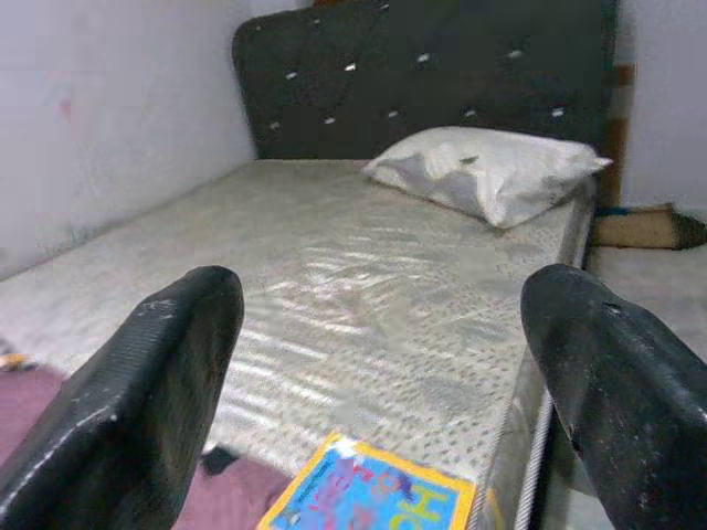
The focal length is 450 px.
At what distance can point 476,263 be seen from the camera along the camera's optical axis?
2.950ft

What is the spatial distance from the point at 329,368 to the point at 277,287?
0.296 metres

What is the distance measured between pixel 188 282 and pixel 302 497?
45.0 cm

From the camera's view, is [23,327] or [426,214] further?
[426,214]

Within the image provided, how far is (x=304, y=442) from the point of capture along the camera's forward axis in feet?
1.869

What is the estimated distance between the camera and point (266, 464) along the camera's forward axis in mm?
550

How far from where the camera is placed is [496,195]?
3.228 ft

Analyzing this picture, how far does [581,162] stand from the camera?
1.038 metres

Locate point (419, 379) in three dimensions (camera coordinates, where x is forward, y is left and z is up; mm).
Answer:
(639, -90, -163)

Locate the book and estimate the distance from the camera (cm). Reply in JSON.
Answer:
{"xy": [371, 495], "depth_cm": 47.2}

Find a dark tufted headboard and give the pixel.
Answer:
(443,77)

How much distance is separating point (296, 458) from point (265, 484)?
0.055 meters

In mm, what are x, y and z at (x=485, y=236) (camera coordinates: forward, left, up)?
(997, -286, 60)

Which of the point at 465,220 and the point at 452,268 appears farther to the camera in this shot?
the point at 465,220

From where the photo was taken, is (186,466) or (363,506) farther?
(363,506)

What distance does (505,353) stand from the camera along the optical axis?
65.8 cm

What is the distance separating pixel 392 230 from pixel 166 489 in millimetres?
1046

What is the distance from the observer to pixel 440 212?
45.45 inches

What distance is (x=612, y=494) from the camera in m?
0.072
